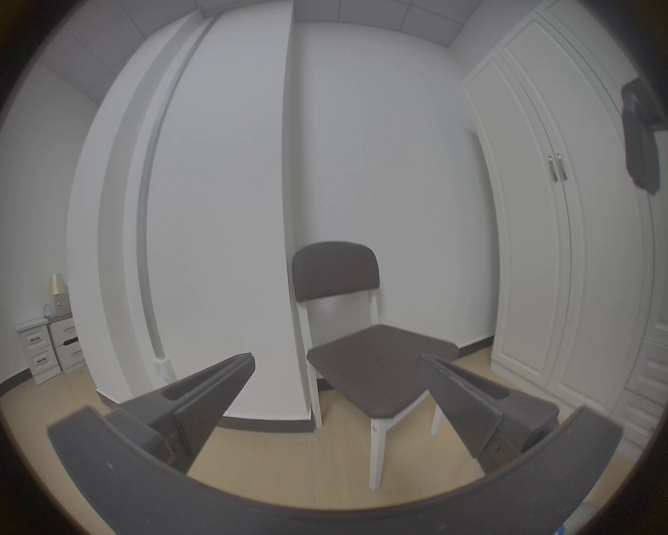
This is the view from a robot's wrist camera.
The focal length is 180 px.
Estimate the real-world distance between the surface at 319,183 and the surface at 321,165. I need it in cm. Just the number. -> 9.9
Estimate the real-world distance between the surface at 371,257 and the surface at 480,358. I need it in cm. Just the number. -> 106.6
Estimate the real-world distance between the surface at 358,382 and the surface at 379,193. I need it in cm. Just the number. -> 84.3
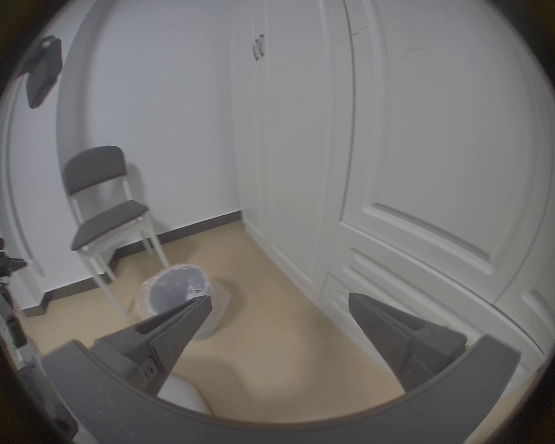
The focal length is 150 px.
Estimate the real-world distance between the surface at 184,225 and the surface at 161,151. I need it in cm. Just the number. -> 57.3
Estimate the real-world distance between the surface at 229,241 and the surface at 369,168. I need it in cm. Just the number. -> 99.0
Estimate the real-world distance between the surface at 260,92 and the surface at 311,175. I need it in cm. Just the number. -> 42.0
